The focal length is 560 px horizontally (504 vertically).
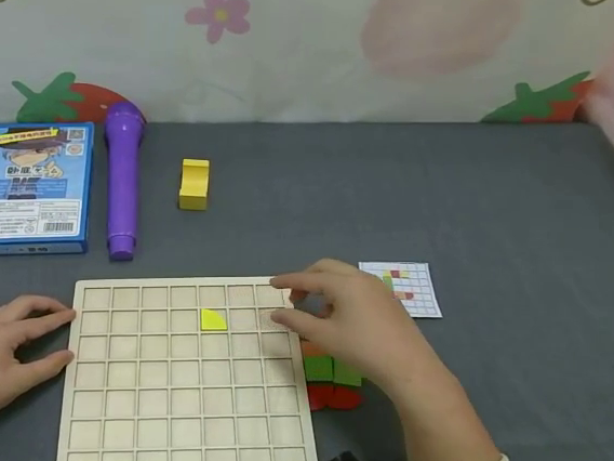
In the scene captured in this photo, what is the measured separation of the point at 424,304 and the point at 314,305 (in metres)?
0.153

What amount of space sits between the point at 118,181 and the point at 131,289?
144 millimetres

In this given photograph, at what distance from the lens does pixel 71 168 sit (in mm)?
600

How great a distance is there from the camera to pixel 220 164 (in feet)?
2.218

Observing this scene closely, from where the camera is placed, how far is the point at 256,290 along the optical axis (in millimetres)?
581

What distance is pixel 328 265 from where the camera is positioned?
0.501 meters

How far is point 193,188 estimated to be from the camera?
2.062 ft

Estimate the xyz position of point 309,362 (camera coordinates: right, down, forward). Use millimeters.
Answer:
(2, 140, 539)

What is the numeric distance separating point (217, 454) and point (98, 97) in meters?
0.482

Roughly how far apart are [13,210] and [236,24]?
33.2 cm

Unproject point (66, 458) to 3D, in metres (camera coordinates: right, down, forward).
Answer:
(-0.203, 0.218, 0.442)

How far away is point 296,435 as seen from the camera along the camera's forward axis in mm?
497

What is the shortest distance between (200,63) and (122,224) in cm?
23.5

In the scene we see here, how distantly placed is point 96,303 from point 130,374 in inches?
3.53

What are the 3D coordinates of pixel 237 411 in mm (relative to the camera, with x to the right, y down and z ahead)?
(-62, 183, 499)

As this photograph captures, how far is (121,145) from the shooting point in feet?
2.071

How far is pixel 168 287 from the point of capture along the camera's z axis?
56.1 cm

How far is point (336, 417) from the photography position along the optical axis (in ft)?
1.696
